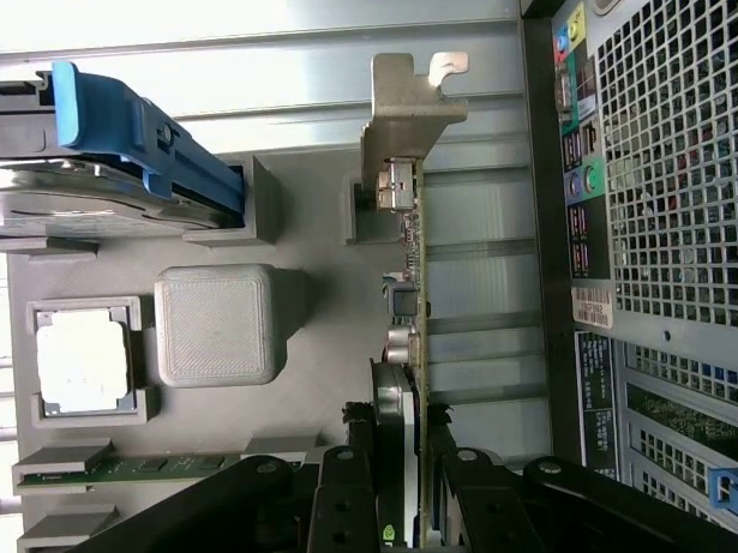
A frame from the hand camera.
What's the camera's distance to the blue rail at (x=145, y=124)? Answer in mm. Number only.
110
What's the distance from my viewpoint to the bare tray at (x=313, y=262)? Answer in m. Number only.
0.25
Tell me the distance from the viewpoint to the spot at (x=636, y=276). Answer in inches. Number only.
7
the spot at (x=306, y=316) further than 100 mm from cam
yes
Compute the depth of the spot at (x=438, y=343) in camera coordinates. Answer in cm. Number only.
26
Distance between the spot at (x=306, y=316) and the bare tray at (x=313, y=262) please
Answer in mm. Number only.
29
